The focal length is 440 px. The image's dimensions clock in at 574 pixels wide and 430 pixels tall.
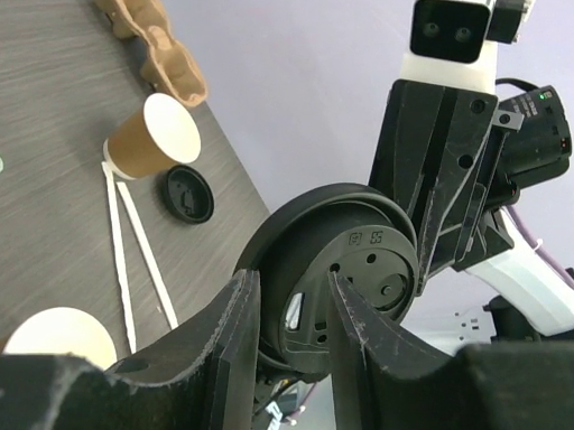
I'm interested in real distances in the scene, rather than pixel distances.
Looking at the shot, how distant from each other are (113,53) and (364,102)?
1.319ft

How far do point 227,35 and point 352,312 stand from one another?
0.764 m

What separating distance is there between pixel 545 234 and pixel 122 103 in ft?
2.352

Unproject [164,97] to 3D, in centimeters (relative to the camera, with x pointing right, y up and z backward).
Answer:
(-14.7, 14.0, -53.4)

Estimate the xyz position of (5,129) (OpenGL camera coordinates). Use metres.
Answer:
(-0.282, 0.086, -0.448)

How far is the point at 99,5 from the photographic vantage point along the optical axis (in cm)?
62.4

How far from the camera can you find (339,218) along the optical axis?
0.165 metres

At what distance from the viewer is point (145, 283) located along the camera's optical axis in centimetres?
53.2

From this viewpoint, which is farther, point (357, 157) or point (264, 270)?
point (357, 157)

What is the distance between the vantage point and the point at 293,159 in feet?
2.776

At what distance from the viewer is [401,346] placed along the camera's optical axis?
8.1cm

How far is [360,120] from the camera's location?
77.6 cm

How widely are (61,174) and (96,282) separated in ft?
0.411

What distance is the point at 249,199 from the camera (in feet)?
2.630

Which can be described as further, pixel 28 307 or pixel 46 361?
pixel 28 307

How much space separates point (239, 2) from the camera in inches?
29.47

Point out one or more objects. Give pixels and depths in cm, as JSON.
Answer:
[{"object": "black lid", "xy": [363, 260], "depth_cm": 17.1}, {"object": "open cup", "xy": [59, 340], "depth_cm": 33.5}, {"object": "dark table", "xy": [31, 44], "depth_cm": 51.3}, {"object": "moulded cup carrier", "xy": [149, 33], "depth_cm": 64.1}, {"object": "loose lid", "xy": [186, 195], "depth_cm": 64.5}]

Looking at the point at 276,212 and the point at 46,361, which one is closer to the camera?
the point at 46,361
